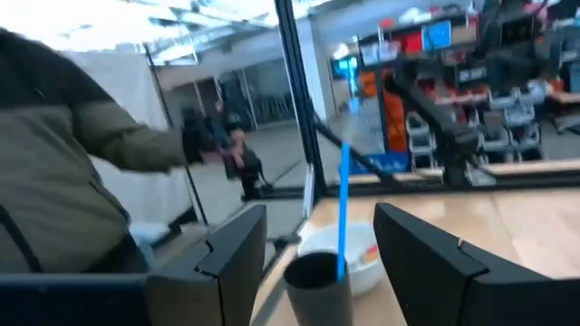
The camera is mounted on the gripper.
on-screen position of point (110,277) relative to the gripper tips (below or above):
below
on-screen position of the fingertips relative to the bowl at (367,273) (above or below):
above
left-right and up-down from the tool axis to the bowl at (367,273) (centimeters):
9.8 right, then 23.5 down
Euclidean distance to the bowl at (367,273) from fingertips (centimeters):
35.1
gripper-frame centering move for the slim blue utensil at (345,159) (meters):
0.043 right, then 0.041 down
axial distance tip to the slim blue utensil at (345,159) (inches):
6.9
